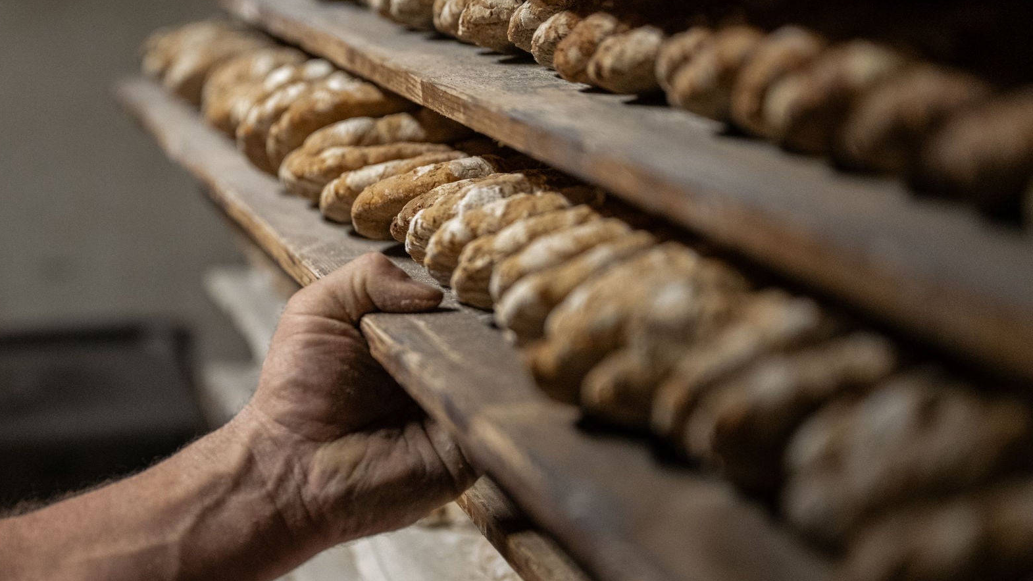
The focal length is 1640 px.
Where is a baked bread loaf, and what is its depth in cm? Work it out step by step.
Pixel: (780, 403)
Edges: (697, 457), (885, 339)
Span in the image = √((885 − 697)² + (457 − 339)²) = 222 px
Real span ≈ 10.0 cm
Depth = focal length × real span / span in the image = 1640 × 10.0 / 222 = 73.9 cm
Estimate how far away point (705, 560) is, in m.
0.722
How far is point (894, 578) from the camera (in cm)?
69.1
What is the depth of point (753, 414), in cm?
73.4
